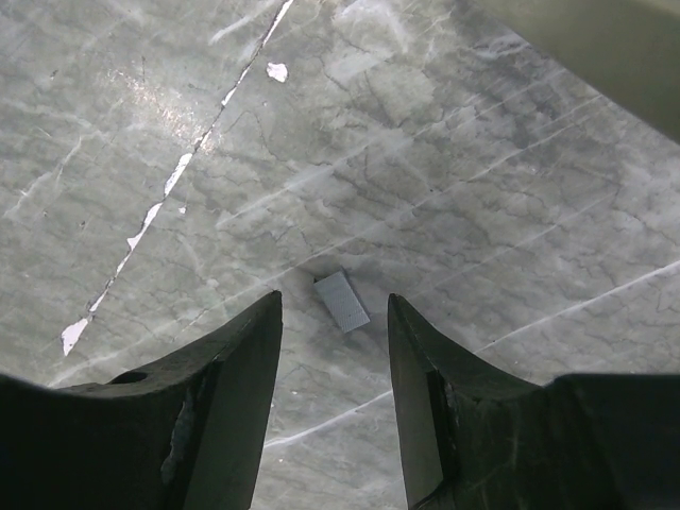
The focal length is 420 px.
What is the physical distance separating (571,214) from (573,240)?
0.012 metres

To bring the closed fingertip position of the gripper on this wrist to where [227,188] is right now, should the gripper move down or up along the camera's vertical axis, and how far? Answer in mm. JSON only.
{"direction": "up", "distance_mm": 42}

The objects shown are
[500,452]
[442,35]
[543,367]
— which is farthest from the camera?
[543,367]

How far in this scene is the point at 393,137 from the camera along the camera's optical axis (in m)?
0.147

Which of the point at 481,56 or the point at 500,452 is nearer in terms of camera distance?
the point at 500,452

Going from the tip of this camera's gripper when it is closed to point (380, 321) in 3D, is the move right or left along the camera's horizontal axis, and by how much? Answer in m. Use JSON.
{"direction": "right", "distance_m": 0.019}

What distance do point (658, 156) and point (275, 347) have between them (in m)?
0.154

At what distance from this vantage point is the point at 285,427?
0.201m

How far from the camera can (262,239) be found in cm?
16.2

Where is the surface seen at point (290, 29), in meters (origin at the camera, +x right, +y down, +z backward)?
(-0.018, -0.072, -0.133)

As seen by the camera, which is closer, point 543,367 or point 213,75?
point 213,75

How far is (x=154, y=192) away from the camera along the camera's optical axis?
6.04 inches

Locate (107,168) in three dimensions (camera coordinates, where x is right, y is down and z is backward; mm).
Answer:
(-86, -30, -149)

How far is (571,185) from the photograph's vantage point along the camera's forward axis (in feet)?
0.512

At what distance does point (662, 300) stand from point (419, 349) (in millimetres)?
145

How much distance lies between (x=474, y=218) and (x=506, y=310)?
0.150ft

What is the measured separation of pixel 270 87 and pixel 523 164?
3.70 inches

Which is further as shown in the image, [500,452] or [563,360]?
[563,360]

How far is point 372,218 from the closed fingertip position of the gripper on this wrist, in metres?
0.036

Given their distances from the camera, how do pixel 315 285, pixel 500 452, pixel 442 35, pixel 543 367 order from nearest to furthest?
pixel 500 452 → pixel 442 35 → pixel 315 285 → pixel 543 367

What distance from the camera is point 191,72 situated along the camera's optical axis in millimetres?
138

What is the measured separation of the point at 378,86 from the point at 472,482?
12.1 cm

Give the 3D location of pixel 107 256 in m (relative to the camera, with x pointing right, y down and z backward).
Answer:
(-0.094, 0.001, -0.163)

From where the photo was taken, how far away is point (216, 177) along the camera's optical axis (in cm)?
15.2

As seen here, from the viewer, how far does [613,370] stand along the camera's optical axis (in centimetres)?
19.2

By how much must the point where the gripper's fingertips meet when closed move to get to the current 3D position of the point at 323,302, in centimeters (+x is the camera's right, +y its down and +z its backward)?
(-0.5, 0.2, -2.4)

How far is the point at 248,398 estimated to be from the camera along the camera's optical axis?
0.103 meters
